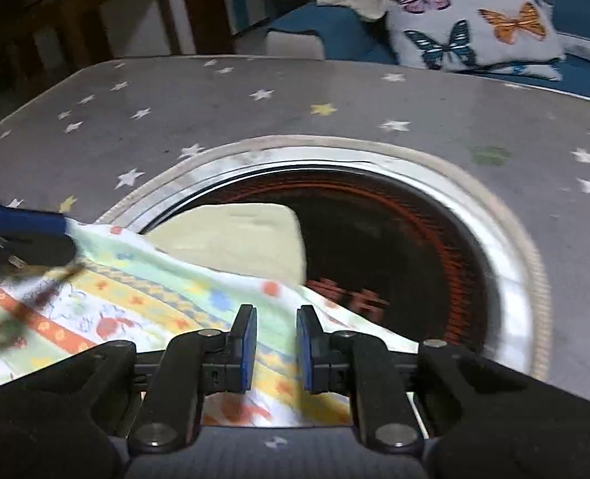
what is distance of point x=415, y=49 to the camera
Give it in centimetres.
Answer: 120.7 centimetres
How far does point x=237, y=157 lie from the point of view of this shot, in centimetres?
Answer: 33.6 centimetres
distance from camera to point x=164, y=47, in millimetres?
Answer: 2402 millimetres
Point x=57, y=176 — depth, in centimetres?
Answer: 35.9 centimetres
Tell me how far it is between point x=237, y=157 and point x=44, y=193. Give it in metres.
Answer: 0.192 metres
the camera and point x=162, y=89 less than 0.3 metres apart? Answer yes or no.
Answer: no
